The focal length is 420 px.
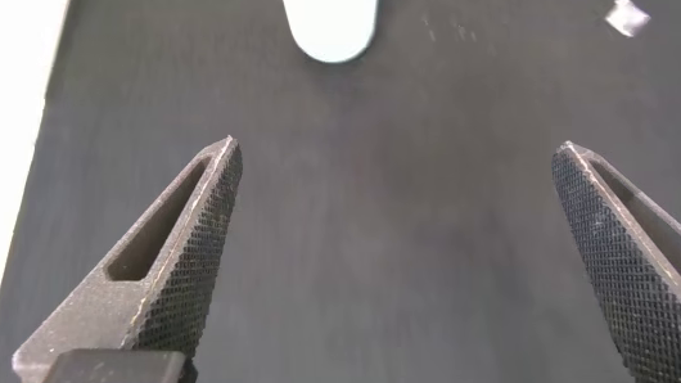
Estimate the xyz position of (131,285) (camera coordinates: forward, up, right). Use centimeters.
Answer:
(7.7, -1.7, -3.8)

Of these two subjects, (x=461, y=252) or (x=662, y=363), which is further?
(x=461, y=252)

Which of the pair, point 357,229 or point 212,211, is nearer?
point 212,211

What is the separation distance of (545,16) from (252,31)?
24.6 centimetres

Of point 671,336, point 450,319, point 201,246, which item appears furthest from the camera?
point 450,319

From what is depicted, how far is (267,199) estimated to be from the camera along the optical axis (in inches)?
11.75

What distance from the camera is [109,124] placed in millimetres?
320

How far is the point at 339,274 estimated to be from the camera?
28.2 cm

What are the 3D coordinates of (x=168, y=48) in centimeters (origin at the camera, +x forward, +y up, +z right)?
(33.8, 11.7, -13.9)

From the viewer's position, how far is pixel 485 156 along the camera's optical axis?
0.302 m

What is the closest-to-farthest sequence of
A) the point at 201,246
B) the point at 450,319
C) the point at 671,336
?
1. the point at 671,336
2. the point at 201,246
3. the point at 450,319

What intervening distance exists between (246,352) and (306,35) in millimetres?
219

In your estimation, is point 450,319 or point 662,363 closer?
point 662,363

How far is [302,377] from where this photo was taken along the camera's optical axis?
267 millimetres

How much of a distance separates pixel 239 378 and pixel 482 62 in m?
0.289

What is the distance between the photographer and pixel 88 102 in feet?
1.070

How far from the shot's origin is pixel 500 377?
10.32 inches

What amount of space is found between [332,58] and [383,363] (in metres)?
0.222

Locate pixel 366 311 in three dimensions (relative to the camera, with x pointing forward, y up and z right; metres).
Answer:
(0.275, -0.079, 0.018)

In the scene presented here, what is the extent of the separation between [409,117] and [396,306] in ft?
0.453

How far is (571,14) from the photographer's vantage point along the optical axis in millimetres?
334

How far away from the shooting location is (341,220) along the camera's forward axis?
0.292 metres

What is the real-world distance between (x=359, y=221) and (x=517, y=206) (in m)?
0.113
